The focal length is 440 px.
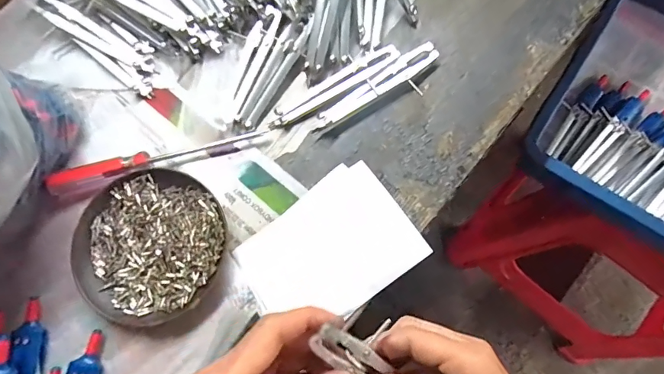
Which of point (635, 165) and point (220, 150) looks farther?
point (635, 165)

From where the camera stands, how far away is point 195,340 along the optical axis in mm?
331

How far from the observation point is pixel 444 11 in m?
0.40

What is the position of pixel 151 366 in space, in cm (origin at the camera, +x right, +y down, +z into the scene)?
(-13.5, 13.5, 33.2)

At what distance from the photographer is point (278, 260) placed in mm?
349

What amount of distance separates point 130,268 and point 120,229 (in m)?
0.03

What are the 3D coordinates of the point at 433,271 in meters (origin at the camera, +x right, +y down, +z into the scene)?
(0.217, 0.181, 0.949)

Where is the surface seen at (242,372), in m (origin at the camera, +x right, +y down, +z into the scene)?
(-0.044, 0.091, 0.218)

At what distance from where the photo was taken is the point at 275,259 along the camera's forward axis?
1.147ft

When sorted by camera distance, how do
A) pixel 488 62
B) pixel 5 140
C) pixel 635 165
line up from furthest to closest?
pixel 635 165 → pixel 488 62 → pixel 5 140

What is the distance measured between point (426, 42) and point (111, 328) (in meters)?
0.34

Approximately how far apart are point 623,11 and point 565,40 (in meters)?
0.22

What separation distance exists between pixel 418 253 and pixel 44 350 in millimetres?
294

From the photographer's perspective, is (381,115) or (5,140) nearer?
(5,140)

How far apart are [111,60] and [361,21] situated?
223 millimetres

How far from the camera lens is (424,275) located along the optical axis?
3.111 feet

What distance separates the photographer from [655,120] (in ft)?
1.66

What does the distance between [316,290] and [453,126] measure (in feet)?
0.58

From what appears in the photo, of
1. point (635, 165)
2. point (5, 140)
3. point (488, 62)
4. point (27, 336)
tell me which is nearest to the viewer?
point (5, 140)

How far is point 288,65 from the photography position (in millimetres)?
382

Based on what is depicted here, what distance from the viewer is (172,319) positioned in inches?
12.79

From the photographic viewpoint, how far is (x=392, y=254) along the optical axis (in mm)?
350
